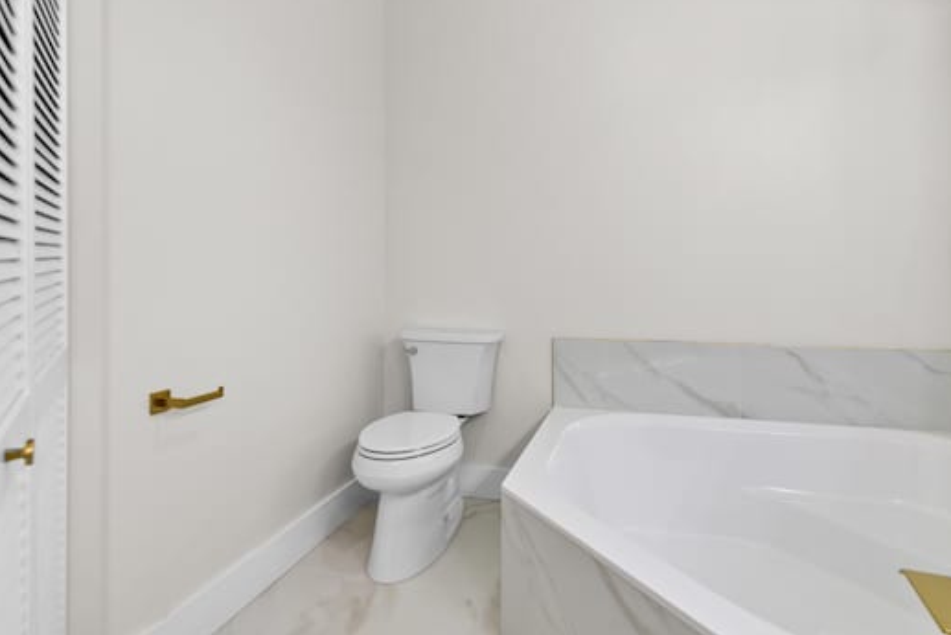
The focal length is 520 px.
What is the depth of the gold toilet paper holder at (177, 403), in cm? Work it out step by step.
Endpoints: (148, 405), (224, 390)
Actual span ≈ 20.8 cm
Span in pixels = √((224 - 148)² + (405 - 390)²) = 77 px
Distance = focal length × actual span / span in pixels = 520 × 20.8 / 77 = 140.5 cm
